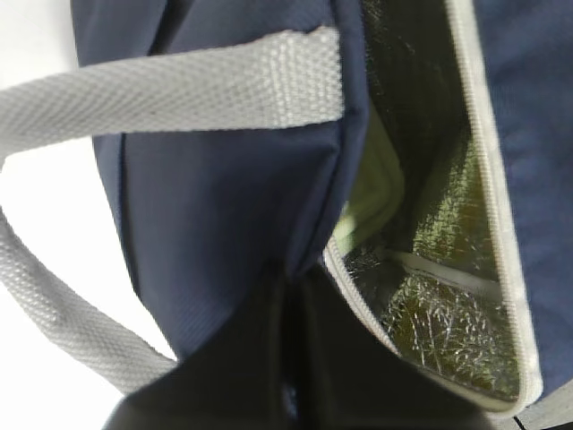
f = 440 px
Prompt: Compared with the spot at pixel x=355, y=381, is the spot at pixel x=105, y=254 farther from the camera? Answer yes or no.
Response: Yes.

Prompt: What is the distance between the camera and the spot at pixel x=47, y=35 (centimetres)? No need to be exact.
Response: 26 cm.

Prompt: please estimate depth for the spot at pixel x=9, y=52
[centimetres] No need to be exact.
Response: 26 cm.

Prompt: Between the spot at pixel x=48, y=404 and the spot at pixel x=205, y=383, which is at greater depth?
Response: The spot at pixel x=48, y=404.

Prompt: What's the distance to the spot at pixel x=149, y=322 from the camera position (centimetres)? No need to be exact.
Response: 31 cm.

